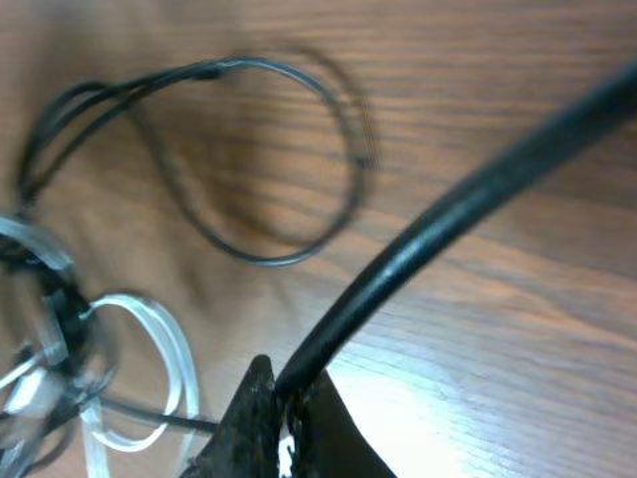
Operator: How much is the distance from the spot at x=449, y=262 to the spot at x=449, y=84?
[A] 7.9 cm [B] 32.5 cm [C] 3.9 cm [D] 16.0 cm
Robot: A
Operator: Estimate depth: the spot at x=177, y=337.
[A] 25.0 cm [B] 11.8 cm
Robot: A
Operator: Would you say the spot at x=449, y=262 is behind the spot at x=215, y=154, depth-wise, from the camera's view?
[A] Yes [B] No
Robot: B
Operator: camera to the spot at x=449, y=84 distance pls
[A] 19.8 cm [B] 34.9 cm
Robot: A
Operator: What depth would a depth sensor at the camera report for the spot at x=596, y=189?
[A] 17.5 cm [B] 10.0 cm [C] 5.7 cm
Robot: A
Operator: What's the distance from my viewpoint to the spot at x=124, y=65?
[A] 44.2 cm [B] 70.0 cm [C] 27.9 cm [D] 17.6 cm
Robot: C
